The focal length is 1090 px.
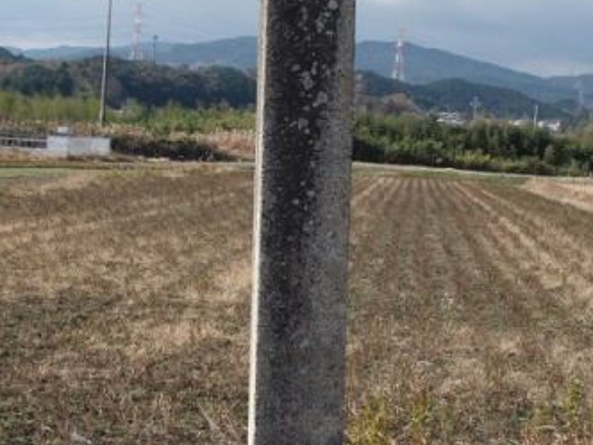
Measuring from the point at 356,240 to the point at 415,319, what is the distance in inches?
435

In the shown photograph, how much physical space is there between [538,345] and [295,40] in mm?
9016

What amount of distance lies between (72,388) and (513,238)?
64.1 feet

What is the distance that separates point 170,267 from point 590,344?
7852 mm

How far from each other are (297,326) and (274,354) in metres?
0.13

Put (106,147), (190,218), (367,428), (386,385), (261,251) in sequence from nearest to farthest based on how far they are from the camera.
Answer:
(261,251) → (367,428) → (386,385) → (190,218) → (106,147)

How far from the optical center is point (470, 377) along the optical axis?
10091 mm

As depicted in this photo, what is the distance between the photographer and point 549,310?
15401 millimetres

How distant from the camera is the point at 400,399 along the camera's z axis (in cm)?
843

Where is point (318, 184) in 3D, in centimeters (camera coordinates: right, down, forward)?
(8, -13, 390)

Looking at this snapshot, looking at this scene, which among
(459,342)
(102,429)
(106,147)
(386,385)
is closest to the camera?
(102,429)

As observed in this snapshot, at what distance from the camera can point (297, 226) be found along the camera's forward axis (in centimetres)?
391

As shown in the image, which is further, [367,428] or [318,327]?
[367,428]

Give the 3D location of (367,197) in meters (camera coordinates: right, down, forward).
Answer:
(2.79, -0.99, 43.16)

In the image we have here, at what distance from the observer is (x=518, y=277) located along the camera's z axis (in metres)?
19.1

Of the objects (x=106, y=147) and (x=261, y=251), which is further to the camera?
(x=106, y=147)

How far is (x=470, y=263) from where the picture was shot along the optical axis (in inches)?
826

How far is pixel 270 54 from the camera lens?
3869 mm

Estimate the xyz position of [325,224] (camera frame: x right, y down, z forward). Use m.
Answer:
(0.11, 0.01, 3.91)

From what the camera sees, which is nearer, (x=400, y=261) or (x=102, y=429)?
(x=102, y=429)

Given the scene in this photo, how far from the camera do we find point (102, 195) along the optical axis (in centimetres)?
3562

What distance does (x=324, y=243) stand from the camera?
392cm

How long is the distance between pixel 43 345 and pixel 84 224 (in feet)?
48.1
